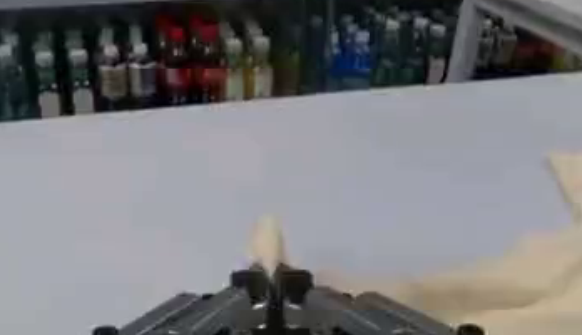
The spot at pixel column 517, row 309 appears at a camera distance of 33.3 cm.
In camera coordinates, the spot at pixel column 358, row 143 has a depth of 48.2 cm.
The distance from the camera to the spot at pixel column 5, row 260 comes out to 32.4 cm.
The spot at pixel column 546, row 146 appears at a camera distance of 50.5 cm.
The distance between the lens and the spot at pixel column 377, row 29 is 142.4 cm.
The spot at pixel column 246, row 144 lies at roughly 46.4 cm from the camera.
